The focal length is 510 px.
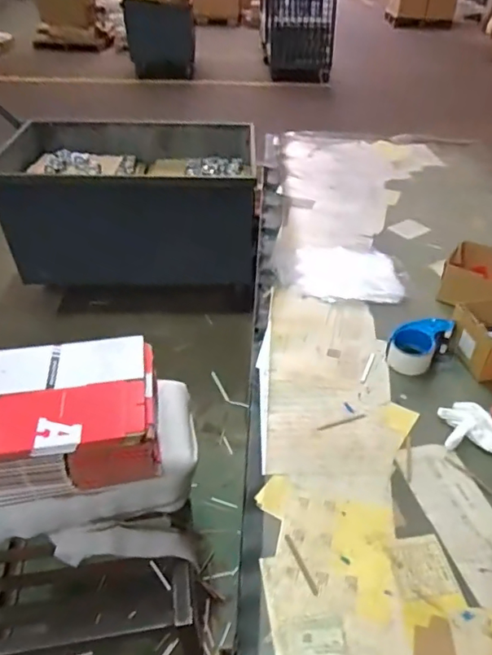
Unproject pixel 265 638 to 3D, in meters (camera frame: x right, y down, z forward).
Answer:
(0.023, 0.379, 0.567)

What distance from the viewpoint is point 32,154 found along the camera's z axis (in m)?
2.512

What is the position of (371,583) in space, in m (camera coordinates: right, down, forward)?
(0.167, 0.339, 0.618)

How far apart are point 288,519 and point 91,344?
2.357 feet

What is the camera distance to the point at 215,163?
254.5cm

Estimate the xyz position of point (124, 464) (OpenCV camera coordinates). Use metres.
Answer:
(-0.251, 0.287, 1.057)

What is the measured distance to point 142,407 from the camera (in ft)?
3.518

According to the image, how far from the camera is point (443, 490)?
2.434 ft

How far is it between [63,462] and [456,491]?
758 millimetres

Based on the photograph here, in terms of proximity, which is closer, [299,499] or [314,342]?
[299,499]

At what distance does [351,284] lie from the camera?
1.212m

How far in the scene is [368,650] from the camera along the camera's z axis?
1.792ft

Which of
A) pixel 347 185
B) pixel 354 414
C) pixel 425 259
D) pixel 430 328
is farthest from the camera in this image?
pixel 347 185

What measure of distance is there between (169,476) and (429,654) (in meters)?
0.729

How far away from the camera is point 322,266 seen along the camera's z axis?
1.268 meters

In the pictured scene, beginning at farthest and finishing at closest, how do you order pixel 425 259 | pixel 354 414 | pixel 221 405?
pixel 221 405 → pixel 425 259 → pixel 354 414

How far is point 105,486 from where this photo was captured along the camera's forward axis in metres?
1.101

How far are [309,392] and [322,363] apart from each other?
92mm

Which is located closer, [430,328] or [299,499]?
[299,499]

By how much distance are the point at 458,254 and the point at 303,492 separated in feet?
2.433

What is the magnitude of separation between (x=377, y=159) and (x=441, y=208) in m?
0.394

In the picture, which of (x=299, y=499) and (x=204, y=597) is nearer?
(x=299, y=499)

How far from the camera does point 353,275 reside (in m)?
1.241
